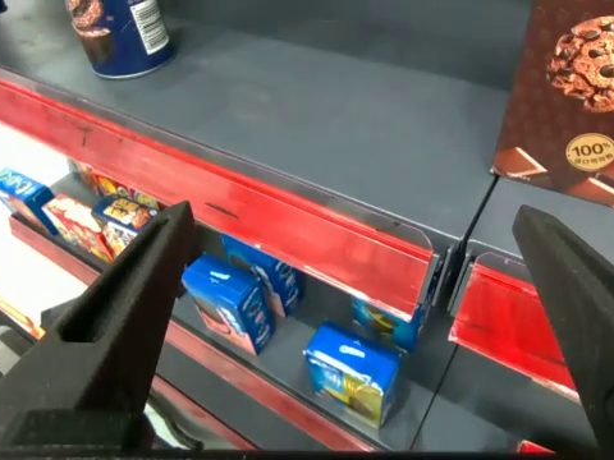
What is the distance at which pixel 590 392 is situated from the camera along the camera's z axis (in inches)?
3.36

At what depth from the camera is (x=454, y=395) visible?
1.724 ft

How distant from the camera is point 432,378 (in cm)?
54.3

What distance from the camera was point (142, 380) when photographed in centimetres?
8.8

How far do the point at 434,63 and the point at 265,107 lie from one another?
0.416 feet

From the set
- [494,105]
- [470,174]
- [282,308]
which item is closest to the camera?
[470,174]

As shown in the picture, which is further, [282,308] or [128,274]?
[282,308]

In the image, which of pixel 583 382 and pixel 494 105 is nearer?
pixel 583 382

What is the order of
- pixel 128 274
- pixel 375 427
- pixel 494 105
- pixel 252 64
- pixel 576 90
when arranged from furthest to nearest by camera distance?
1. pixel 375 427
2. pixel 252 64
3. pixel 494 105
4. pixel 576 90
5. pixel 128 274

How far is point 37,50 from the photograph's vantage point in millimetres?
386

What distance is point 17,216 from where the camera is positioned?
0.873 metres

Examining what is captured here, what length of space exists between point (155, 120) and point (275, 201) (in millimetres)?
118

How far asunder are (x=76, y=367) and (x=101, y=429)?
1.5 cm

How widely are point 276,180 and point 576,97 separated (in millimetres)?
147

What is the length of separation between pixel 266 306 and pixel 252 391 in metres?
0.148

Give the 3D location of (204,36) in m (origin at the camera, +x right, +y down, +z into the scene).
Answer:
(-0.090, -0.170, 0.370)

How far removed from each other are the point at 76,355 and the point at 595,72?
7.45 inches

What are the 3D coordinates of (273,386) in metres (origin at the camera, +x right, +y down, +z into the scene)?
(-0.046, 0.217, 0.581)

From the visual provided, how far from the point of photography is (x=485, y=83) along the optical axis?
0.894ft

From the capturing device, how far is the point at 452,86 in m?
0.275

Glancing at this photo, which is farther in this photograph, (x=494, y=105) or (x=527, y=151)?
(x=494, y=105)

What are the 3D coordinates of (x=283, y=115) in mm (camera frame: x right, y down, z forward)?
(-15, -75, 274)

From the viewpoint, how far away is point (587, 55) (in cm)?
15.2
